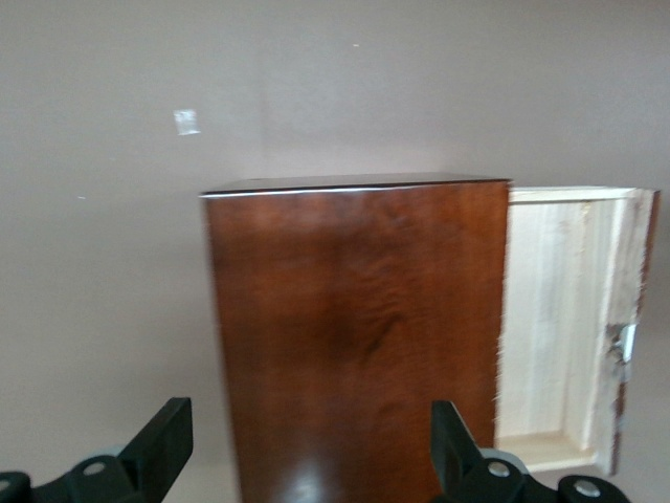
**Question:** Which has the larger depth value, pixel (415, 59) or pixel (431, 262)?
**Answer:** Pixel (415, 59)

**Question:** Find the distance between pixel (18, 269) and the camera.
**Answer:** 52.0 cm

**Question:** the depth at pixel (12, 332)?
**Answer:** 53.7 cm

